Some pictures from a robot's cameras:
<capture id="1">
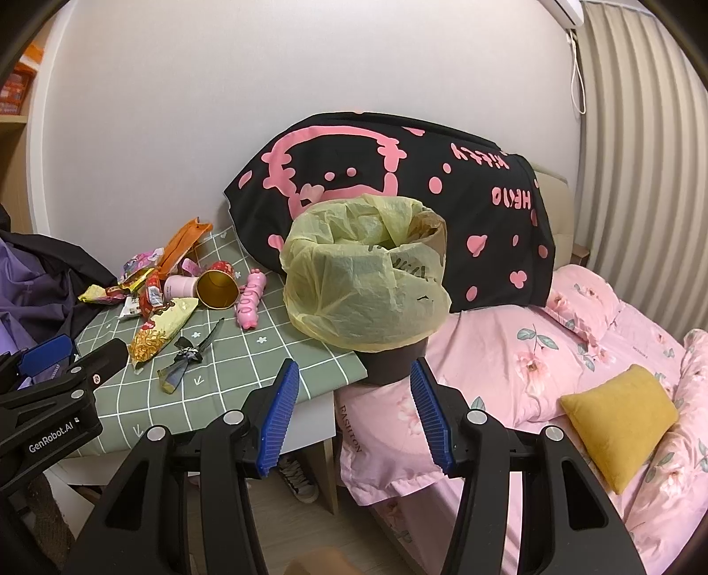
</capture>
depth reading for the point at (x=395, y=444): 15.4 inches
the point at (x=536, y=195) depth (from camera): 31.7 inches
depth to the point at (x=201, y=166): 18.8 inches
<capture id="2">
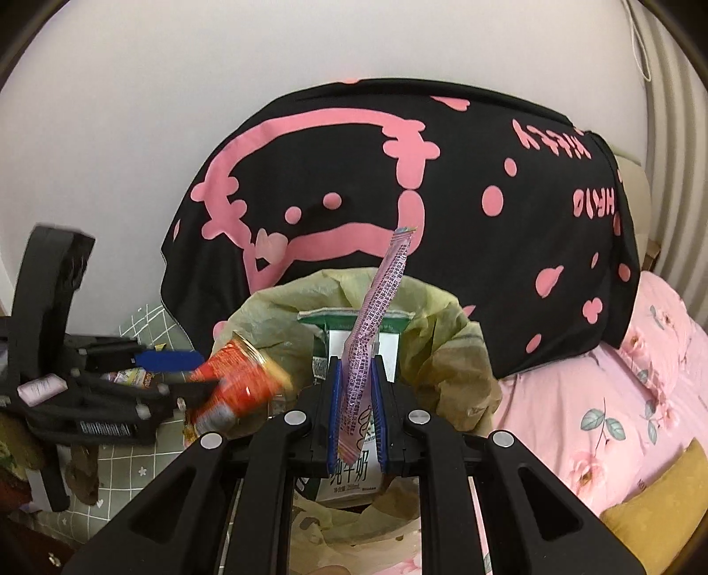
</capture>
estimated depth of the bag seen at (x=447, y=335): 7.2 inches
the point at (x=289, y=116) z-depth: 11.1 inches
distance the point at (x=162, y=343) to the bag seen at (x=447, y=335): 15.7 inches
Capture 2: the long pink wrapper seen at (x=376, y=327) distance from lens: 4.9 inches
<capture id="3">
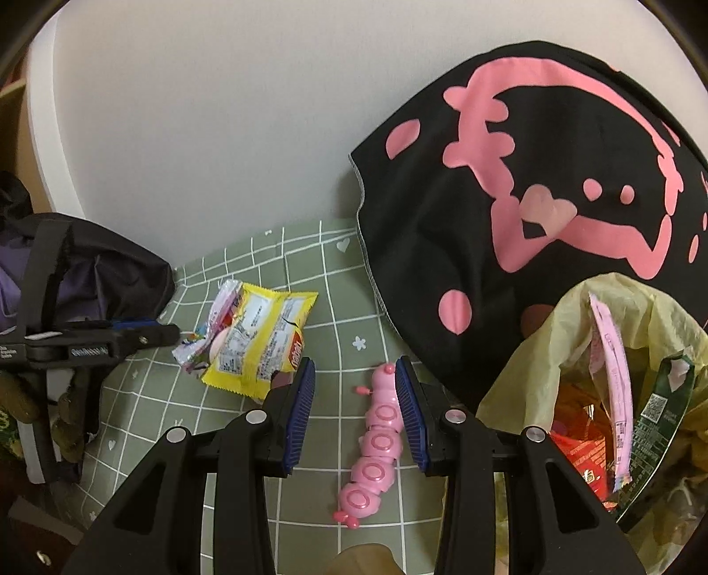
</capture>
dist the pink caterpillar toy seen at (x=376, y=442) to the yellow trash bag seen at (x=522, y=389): 4.7 inches
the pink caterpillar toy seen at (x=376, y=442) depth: 7.5 inches
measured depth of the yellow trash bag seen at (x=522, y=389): 4.7 inches
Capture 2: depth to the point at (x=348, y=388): 4.6 inches
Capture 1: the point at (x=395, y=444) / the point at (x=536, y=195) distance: 37.8 inches
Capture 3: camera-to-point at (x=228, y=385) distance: 7.8 inches
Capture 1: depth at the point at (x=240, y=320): 14.8 inches
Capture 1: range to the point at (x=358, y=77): 20.8 inches
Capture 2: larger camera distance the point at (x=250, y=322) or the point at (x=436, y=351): The point at (x=250, y=322)
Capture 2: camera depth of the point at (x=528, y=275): 15.6 inches
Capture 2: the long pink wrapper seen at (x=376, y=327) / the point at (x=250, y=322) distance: 6.0 inches
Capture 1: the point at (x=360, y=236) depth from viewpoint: 16.3 inches
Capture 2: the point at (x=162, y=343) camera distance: 13.6 inches
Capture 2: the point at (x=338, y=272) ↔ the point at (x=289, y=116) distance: 8.5 inches
